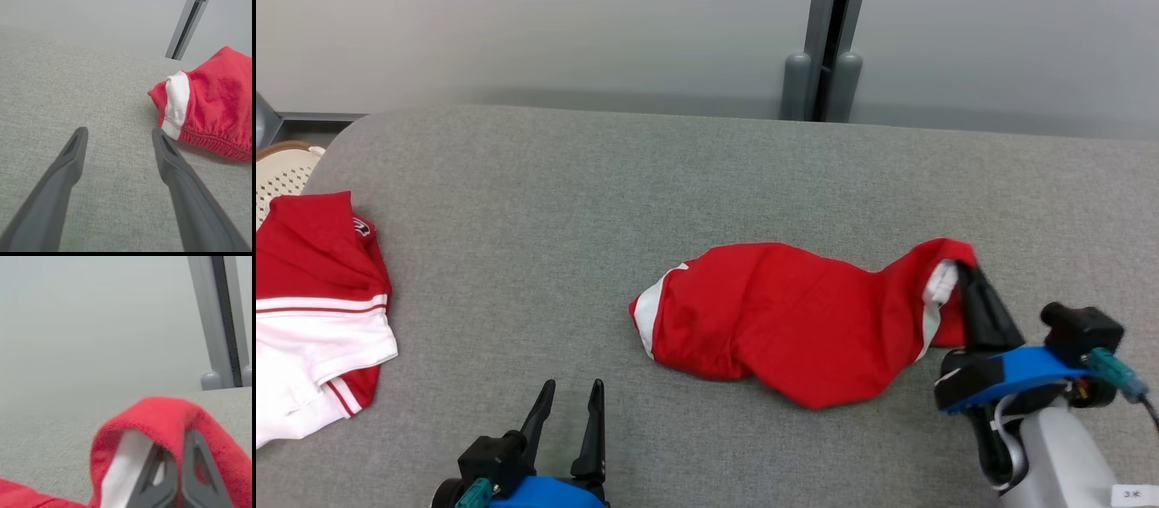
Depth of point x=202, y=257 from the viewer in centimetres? 56.1 cm
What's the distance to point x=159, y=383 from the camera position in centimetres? 69.4 cm
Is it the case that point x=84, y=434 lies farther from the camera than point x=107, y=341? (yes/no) No
